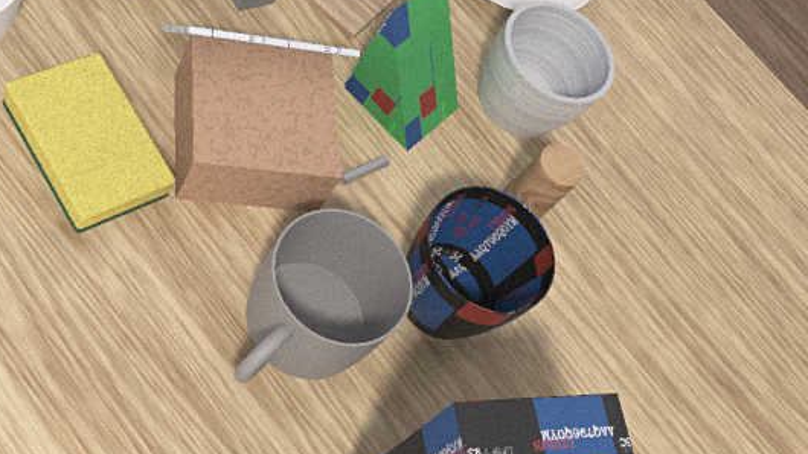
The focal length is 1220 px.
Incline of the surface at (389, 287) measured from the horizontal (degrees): 88 deg
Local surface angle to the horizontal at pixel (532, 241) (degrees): 87 deg
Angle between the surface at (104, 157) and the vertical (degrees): 90 deg
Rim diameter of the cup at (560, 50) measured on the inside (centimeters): 8 centimetres
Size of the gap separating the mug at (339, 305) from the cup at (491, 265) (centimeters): 1 centimetre
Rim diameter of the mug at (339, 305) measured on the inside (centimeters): 9 centimetres
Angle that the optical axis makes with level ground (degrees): 55 deg
